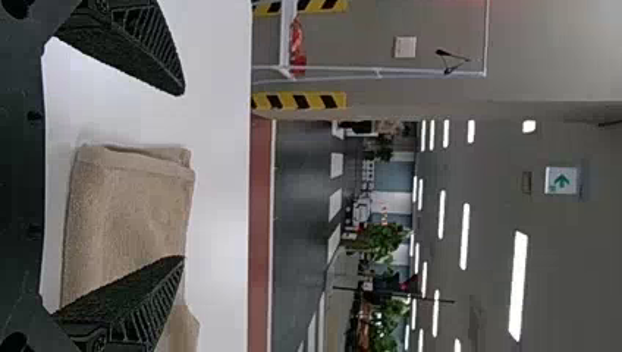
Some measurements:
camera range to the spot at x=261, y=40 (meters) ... 2.2
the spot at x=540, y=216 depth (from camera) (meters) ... 3.3
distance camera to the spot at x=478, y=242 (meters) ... 5.3
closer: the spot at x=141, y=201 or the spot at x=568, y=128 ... spot at x=141, y=201
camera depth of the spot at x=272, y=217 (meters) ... 3.3
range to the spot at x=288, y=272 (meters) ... 4.0
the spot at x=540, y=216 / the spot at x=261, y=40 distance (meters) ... 3.2
